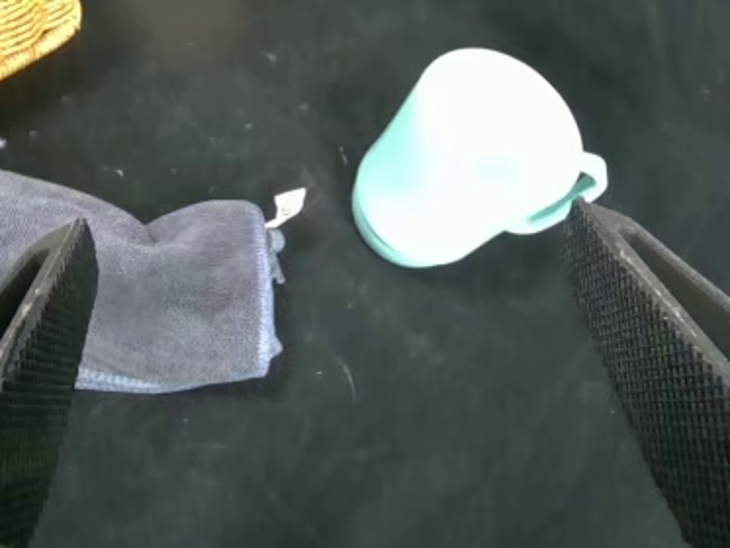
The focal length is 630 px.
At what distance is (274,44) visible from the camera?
14.15 inches

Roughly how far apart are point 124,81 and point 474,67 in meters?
0.17

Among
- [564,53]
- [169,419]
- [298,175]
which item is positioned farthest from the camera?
[564,53]

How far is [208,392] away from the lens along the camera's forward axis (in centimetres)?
27.9

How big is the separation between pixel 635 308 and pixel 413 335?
224 millimetres

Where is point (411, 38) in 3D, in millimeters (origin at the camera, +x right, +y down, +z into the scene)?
(29, -151, 406)

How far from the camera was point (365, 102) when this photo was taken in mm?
372

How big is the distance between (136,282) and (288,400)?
0.307ft

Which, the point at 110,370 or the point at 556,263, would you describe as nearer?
the point at 110,370

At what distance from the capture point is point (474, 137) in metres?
0.28

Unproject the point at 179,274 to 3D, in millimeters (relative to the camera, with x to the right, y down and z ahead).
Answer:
(-74, 0, 243)

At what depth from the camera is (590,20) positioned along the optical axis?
48.3 cm

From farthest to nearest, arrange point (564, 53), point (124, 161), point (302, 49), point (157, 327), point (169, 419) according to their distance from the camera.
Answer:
point (564, 53) > point (302, 49) > point (124, 161) > point (169, 419) > point (157, 327)

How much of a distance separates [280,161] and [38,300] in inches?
10.02

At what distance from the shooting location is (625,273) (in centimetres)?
11.0

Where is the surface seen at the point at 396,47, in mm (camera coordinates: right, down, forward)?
(19, -142, 398)

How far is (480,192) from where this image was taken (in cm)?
27.4

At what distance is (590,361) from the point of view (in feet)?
1.22

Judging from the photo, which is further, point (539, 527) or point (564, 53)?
point (564, 53)

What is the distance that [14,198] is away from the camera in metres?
0.23

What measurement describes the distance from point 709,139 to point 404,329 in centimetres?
30.1

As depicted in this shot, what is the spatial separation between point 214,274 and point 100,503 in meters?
0.10

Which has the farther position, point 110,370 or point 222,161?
point 222,161
